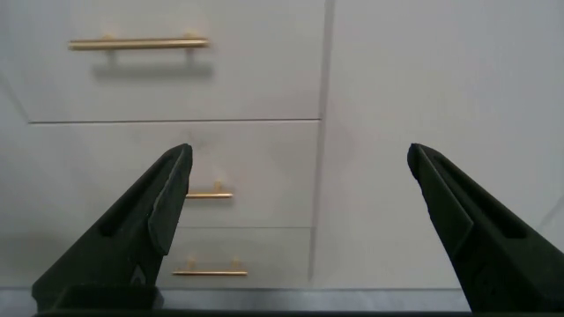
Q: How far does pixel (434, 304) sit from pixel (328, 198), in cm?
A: 50.3 cm
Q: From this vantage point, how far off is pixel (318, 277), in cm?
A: Pixel (318, 277) sits about 63.7 cm away.
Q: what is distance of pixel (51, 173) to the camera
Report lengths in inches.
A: 17.9 in or so.
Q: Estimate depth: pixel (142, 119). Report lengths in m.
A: Roughly 0.385 m.
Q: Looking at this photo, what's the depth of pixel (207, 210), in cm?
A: Roughly 49.7 cm.
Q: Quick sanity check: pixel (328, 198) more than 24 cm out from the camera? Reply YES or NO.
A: YES.
